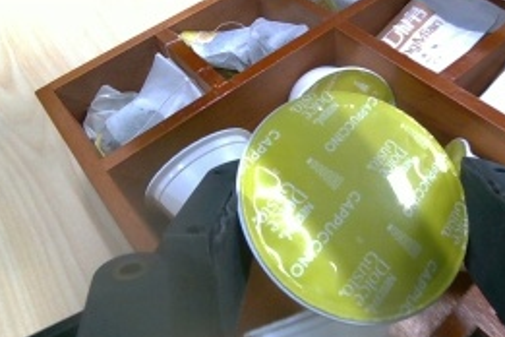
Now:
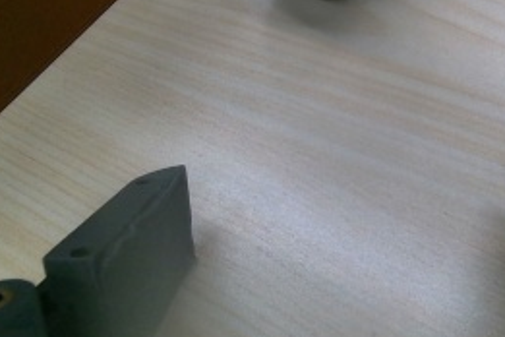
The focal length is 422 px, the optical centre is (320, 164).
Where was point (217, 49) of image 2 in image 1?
out of view
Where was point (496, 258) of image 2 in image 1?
out of view
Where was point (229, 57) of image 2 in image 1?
out of view
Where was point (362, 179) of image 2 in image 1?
out of view
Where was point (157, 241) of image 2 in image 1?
on the gripper
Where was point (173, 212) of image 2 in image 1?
on the gripper
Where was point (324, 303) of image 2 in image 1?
out of view
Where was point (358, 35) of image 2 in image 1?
out of view
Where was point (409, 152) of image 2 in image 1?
out of view
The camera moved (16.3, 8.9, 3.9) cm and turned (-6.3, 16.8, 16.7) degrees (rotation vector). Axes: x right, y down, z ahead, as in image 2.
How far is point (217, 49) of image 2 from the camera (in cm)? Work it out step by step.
In image 1: out of view, so can't triangulate
Depth ≈ 13.6 cm
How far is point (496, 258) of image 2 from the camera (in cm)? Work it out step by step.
In image 1: out of view, so can't triangulate
Depth ≈ 10.4 cm
